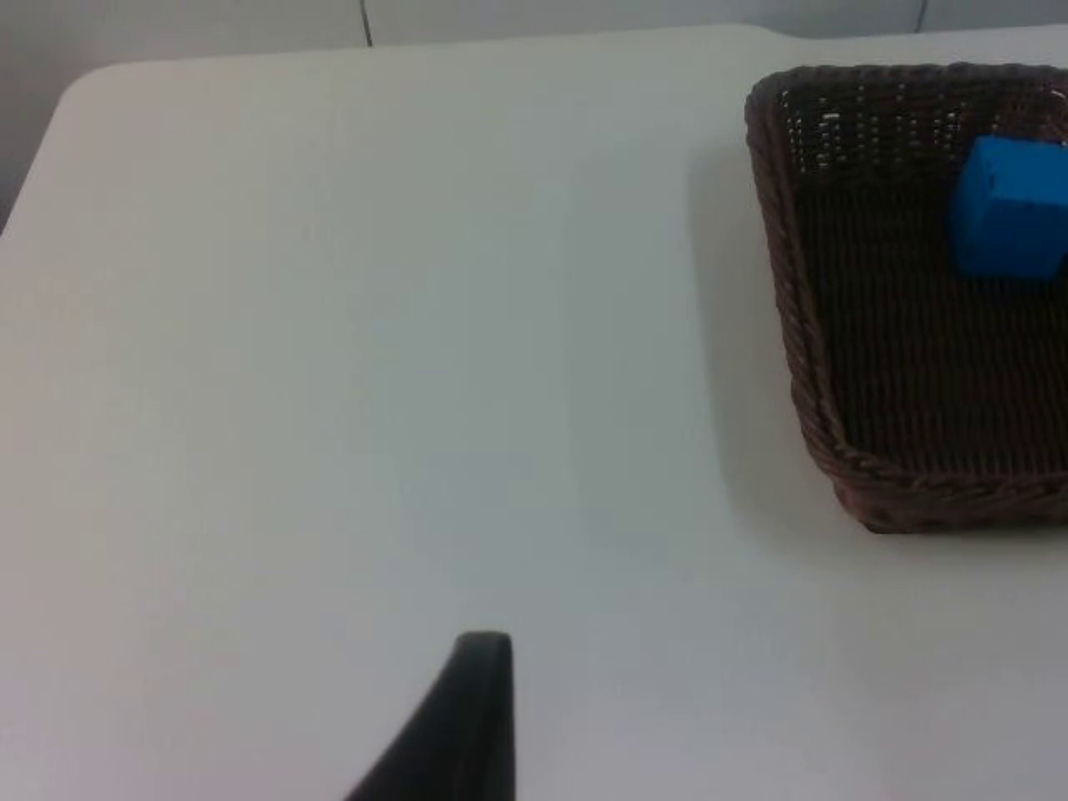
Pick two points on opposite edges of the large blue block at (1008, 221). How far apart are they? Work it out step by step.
True size ≈ 7.0 cm
Edges: (1008, 139), (1008, 277)
Apparent size = 277 - 139 = 138 px
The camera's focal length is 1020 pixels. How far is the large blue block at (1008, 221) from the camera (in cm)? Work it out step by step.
Depth = focal length · true size / apparent size = 1020 · 7.0 / 138 = 51.7 cm
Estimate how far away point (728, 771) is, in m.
0.40
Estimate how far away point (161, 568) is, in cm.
46.5
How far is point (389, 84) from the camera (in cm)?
70.9
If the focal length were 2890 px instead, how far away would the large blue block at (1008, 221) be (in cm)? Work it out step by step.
Depth = focal length · true size / apparent size = 2890 · 7.0 / 138 = 146.6 cm
